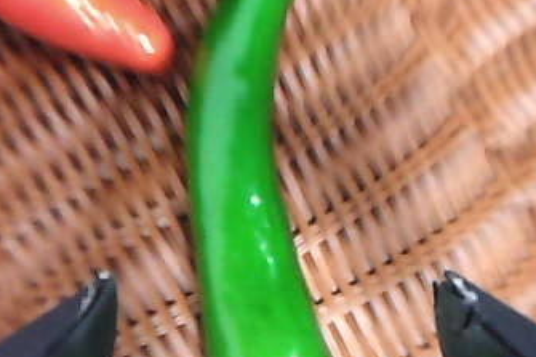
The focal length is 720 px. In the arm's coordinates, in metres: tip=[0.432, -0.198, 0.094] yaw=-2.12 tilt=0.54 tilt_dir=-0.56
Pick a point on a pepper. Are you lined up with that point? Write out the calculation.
Pepper: pixel (260, 312)
Going straight down, the gripper lands at: (283, 316)
Offset right in the picture ≈ -0.005 m
Offset up in the picture ≈ 0.001 m
Picture right, in the arm's axes = (cos(yaw), sin(yaw)) = (cos(-2.12), sin(-2.12)) = (-0.522, -0.853)
Picture up, in the arm's axes = (-sin(yaw), cos(yaw)) = (0.853, -0.522)
Move = offset right × picture right + offset up × picture up = -0.005 × (-0.522, -0.853) + 0.001 × (0.853, -0.522) = (0.003, 0.004) m
Goal = tip + move = (0.432, -0.198) + (0.003, 0.004) = (0.435, -0.194) m
Length of the move = √(0.003² + 0.004²) = 0.005 m
Lined up (within 0.02 m)? 0.005 < 0.02, so yes
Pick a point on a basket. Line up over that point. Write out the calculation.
Basket: pixel (524, 168)
Going straight down, the gripper lands at: (283, 316)
Offset right in the picture ≈ 0.065 m
Offset up in the picture ≈ 0.037 m
Picture right, in the arm's axes = (cos(yaw), sin(yaw)) = (cos(-2.12), sin(-2.12)) = (-0.522, -0.853)
Picture up, in the arm's axes = (-sin(yaw), cos(yaw)) = (0.853, -0.522)
Move = offset right × picture right + offset up × picture up = 0.065 × (-0.522, -0.853) + 0.037 × (0.853, -0.522) = (-0.002, -0.075) m
Goal = tip + move = (0.432, -0.198) + (-0.002, -0.075) = (0.430, -0.273) m
Length of the move = √((-0.002)² + (-0.075)²) = 0.075 m
Lined up before moving (within 0.02 m)? 0.075 ≥ 0.02, so no
